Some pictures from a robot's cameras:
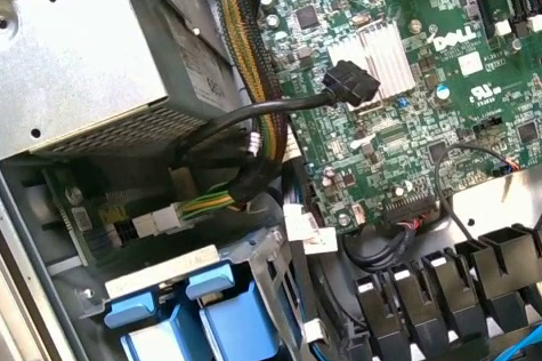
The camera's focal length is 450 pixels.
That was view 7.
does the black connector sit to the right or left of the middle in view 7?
right
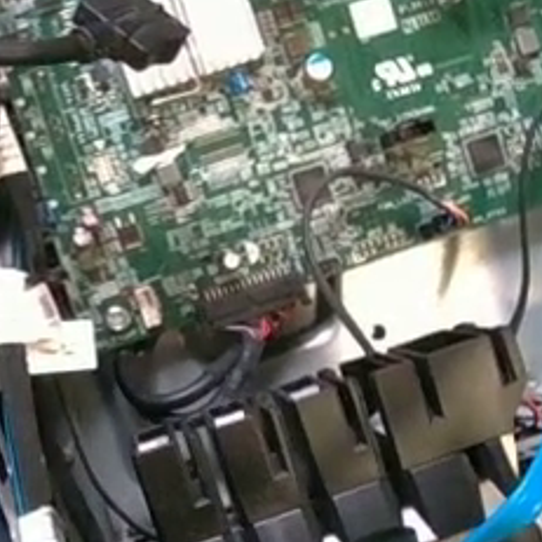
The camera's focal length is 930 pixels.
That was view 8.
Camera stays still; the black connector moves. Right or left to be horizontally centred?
right
